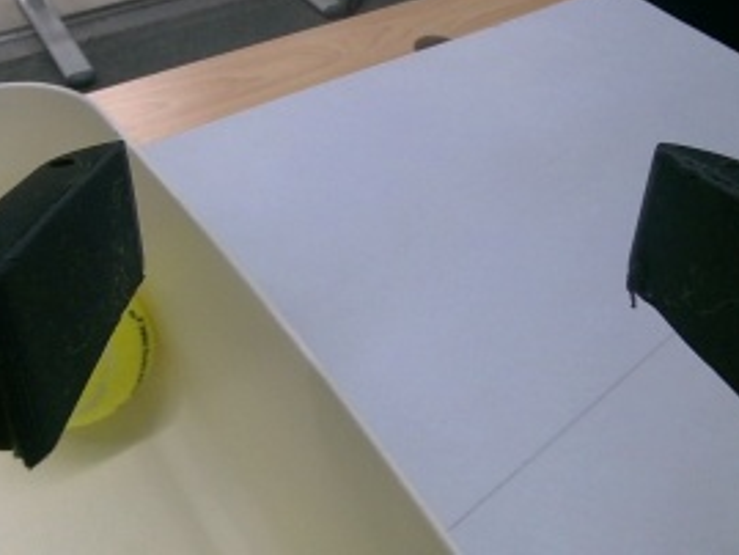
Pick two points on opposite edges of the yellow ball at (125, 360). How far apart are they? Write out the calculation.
Physical size ≈ 5.2 cm
Edges: (92, 424), (148, 317)
Size in pixels = √((148 - 92)² + (424 - 317)²) = 121 px
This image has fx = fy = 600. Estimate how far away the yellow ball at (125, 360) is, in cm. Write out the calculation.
Depth = focal length × physical size / size in pixels = 600 × 5.2 / 121 = 25.8 cm
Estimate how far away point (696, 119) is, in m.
0.507
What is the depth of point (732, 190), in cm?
7.8
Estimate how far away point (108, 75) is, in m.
1.556
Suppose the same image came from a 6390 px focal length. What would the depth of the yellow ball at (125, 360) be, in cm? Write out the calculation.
Depth = focal length × physical size / size in pixels = 6390 × 5.2 / 121 = 274.6 cm
